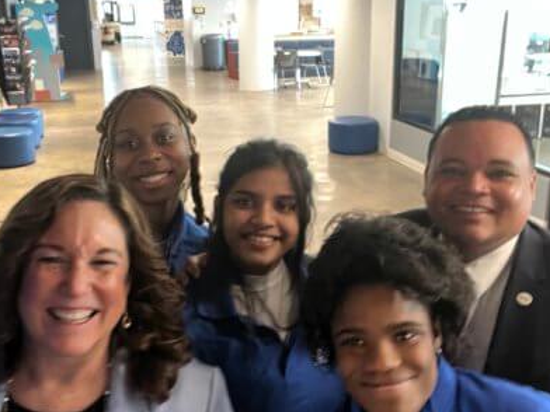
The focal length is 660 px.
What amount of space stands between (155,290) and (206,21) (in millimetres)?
20009

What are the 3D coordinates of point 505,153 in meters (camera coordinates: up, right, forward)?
(0.11, 0.49, 1.42)

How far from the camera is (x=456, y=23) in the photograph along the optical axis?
7253 mm

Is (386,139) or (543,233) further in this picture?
(386,139)

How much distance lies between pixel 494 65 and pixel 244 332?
644 centimetres

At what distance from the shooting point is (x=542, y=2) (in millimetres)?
6596

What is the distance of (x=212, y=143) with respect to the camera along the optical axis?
931 centimetres

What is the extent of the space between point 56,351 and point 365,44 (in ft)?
26.0

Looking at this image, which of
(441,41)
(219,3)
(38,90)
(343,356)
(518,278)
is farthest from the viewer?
(219,3)

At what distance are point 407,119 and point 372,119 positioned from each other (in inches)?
23.8

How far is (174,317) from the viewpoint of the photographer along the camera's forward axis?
4.52 feet

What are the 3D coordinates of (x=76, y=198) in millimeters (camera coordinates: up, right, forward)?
(15, -393, 1292)

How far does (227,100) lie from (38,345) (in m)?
12.4

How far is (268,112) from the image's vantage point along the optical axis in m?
11.9

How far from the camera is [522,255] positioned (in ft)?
4.67

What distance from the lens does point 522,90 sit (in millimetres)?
7007

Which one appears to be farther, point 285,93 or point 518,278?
point 285,93

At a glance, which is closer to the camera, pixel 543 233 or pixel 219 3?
pixel 543 233

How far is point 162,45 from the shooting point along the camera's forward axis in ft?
102

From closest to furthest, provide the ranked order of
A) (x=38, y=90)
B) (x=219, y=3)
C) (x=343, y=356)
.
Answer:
(x=343, y=356)
(x=38, y=90)
(x=219, y=3)

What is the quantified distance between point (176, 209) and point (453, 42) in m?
6.03

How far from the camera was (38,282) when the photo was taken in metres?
1.23

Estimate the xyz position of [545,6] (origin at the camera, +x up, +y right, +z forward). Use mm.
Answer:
(1989, 2683, 6582)
